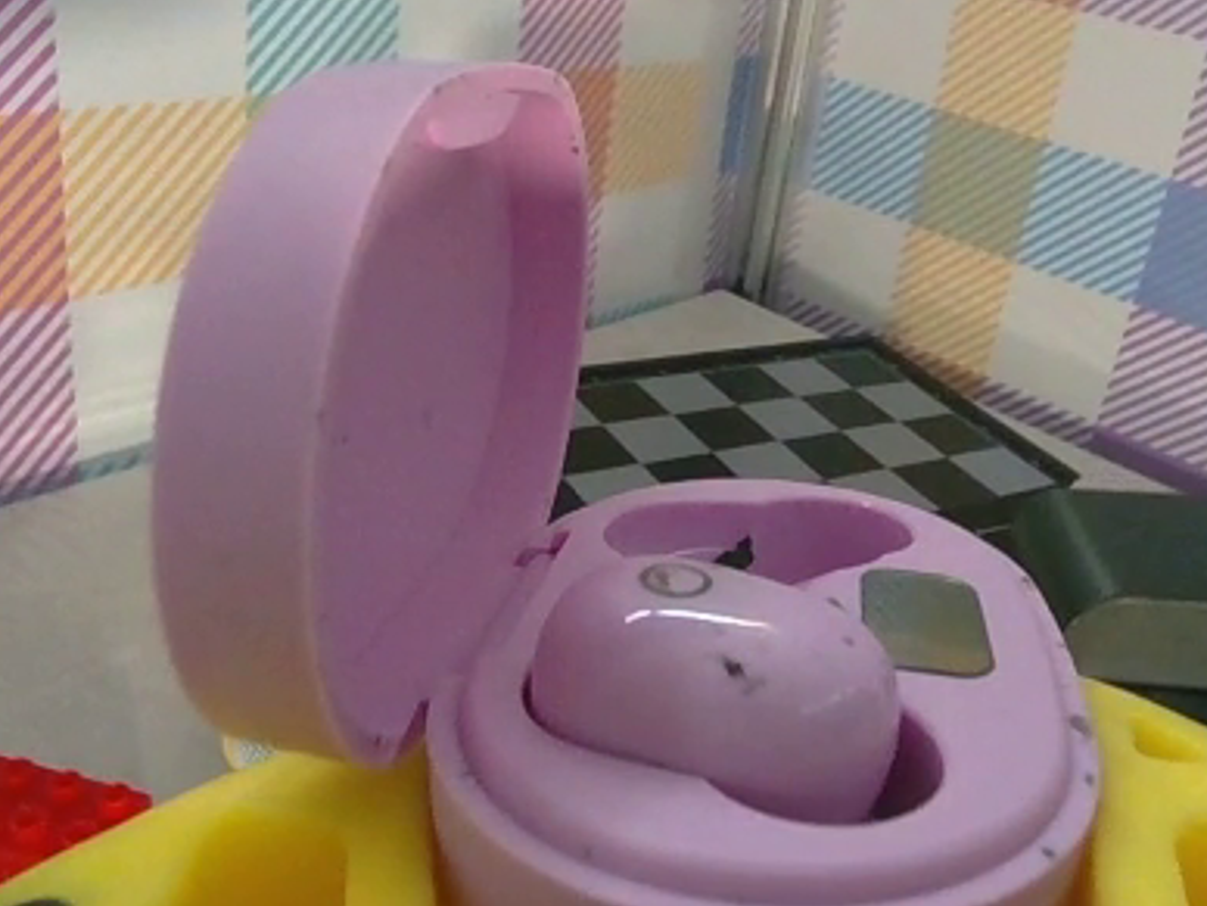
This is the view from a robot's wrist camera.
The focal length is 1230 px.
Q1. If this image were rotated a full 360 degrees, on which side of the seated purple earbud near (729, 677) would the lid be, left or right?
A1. left

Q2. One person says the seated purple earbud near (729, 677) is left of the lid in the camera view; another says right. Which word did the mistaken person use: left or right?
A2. left

